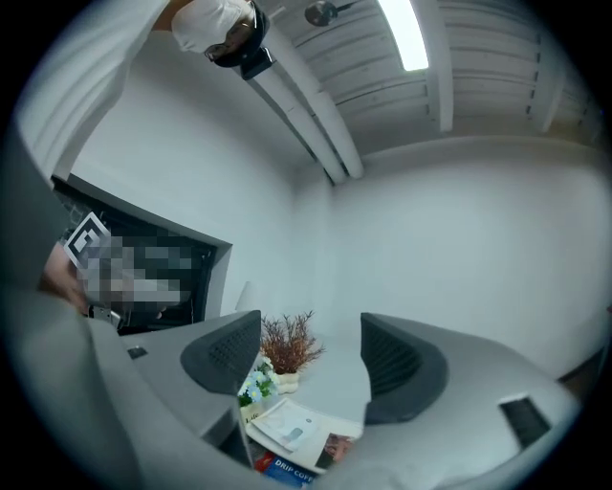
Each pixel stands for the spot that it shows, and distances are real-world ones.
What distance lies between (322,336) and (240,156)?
64.01 inches

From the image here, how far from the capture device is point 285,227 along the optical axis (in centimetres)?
147.4

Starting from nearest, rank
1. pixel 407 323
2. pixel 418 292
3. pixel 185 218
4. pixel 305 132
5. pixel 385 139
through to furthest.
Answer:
pixel 407 323 → pixel 185 218 → pixel 418 292 → pixel 305 132 → pixel 385 139

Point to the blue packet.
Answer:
(286, 469)

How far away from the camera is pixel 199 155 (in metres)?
0.773

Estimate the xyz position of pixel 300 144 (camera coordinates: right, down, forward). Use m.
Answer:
(-0.076, -1.102, 1.434)

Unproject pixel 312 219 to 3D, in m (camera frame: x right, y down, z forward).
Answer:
(0.047, -0.237, 1.433)

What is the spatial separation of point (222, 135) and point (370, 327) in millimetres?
1449

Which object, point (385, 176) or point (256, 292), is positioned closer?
point (256, 292)

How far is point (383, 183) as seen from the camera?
1312mm

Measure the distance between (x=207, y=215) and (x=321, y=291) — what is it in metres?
1.070

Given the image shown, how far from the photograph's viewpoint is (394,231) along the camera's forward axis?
45.10 inches

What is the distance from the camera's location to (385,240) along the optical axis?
1.169 meters

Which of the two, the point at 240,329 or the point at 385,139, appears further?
the point at 385,139

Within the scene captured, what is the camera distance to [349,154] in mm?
1244

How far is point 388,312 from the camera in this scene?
99.2 centimetres

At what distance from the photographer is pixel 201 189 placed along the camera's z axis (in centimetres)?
79.7

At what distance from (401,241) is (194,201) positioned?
1564mm
